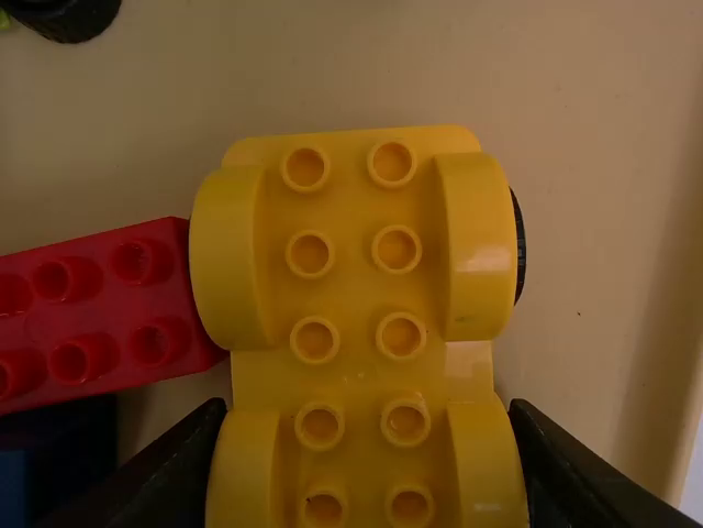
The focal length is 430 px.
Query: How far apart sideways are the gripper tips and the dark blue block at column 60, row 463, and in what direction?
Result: 59 mm left
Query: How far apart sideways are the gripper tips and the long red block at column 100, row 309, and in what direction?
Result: 52 mm left
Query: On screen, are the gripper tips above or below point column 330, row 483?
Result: above
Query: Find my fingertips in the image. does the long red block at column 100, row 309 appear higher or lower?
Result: higher
